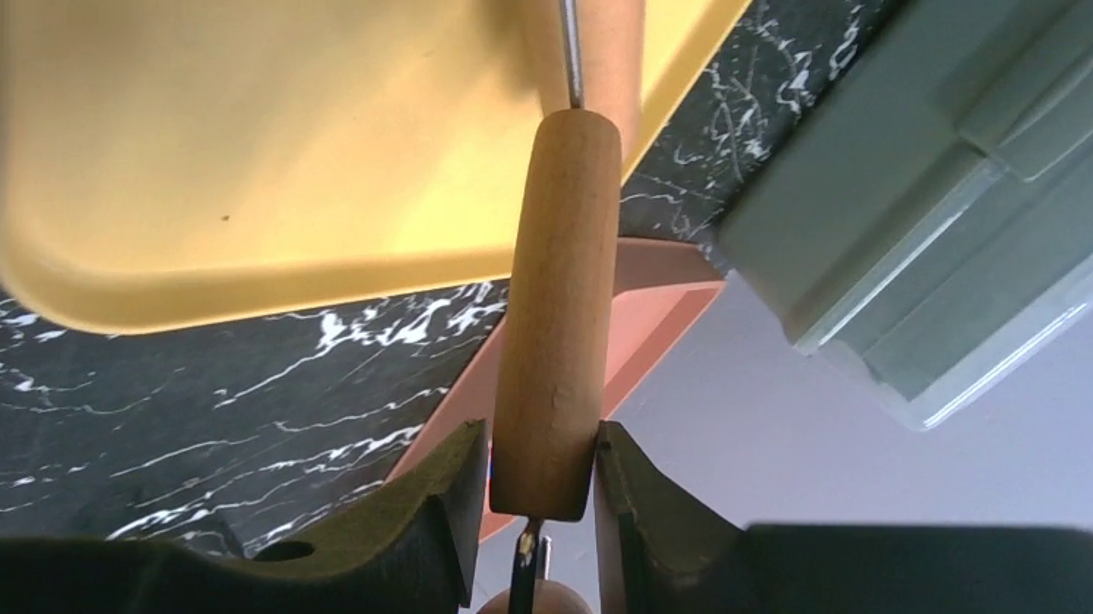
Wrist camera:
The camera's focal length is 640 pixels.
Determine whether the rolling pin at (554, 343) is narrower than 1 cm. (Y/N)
N

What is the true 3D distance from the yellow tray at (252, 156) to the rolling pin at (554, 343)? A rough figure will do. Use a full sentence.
The straight-line distance between the yellow tray at (252, 156) and the rolling pin at (554, 343) is 0.09 m.

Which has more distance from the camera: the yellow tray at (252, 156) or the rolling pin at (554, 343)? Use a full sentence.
Comparing the rolling pin at (554, 343) with the yellow tray at (252, 156), the object at greater depth is the yellow tray.

